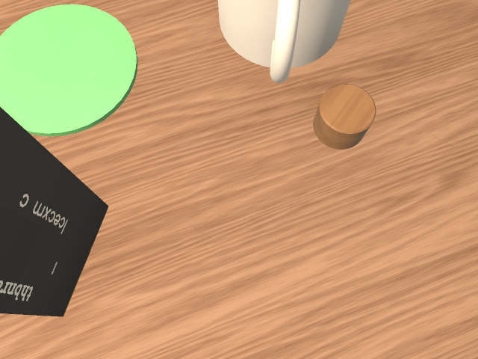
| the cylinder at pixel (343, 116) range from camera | 23 centimetres |
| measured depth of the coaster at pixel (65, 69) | 26 centimetres |
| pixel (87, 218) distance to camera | 21 centimetres |
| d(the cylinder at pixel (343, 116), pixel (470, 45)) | 12 centimetres |
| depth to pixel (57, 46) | 27 centimetres |
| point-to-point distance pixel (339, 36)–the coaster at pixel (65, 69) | 18 centimetres |
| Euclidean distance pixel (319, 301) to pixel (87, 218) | 13 centimetres |
